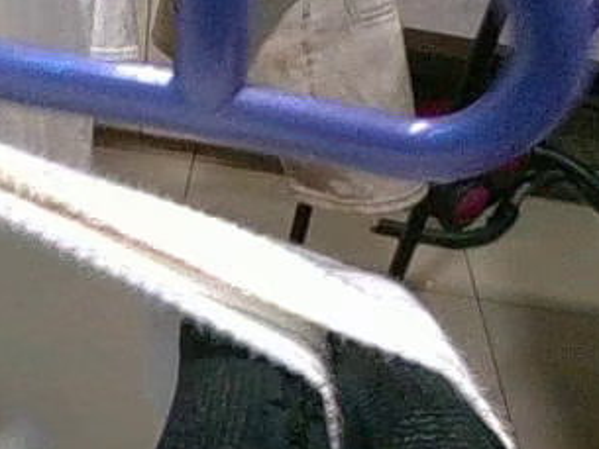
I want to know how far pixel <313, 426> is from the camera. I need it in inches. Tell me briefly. The estimated depth of pixel <313, 426> from the camera is 2.7 in.
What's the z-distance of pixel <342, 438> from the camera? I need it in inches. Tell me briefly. From the viewpoint of this photo, pixel <342, 438> is 2.8 in away.
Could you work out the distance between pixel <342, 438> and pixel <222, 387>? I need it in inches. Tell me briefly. The 3D distance between pixel <342, 438> and pixel <222, 387> comes to 0.5 in.
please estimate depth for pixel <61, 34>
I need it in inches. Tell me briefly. From the lens, pixel <61, 34> is about 32.2 in away.
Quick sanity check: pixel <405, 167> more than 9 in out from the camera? no
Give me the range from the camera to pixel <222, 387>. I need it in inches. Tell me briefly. The camera is separated from pixel <222, 387> by 2.7 in.
